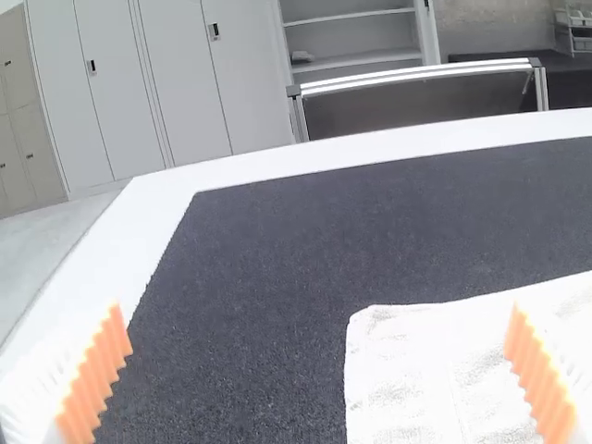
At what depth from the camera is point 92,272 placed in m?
0.678

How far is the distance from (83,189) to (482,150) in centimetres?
363.3

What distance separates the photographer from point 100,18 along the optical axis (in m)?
3.120

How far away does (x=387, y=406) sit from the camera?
370 mm

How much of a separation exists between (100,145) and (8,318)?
1.730 metres

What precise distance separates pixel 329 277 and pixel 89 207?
11.821ft

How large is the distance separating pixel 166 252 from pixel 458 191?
0.425 metres

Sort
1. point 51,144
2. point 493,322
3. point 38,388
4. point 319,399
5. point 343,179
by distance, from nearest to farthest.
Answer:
point 38,388 → point 319,399 → point 493,322 → point 343,179 → point 51,144

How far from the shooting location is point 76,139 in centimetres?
353.5

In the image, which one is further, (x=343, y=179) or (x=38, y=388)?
(x=343, y=179)

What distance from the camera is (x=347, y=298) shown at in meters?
0.518

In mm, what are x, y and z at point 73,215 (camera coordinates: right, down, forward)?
(-1965, -124, 3583)

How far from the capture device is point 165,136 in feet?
11.717

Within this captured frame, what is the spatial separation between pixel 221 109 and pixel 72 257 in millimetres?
2920

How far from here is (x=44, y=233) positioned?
3346mm

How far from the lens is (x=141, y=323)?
53.1 cm

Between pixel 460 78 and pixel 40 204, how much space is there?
3.716m

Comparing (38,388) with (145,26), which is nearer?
(38,388)

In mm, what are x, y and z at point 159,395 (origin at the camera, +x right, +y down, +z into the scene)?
(-147, 149, 418)

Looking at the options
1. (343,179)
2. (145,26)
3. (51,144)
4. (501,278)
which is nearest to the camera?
(501,278)

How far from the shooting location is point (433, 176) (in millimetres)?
786

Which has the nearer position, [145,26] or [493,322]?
[493,322]

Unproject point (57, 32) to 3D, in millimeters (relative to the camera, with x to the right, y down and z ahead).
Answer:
(-2050, -1532, 3136)
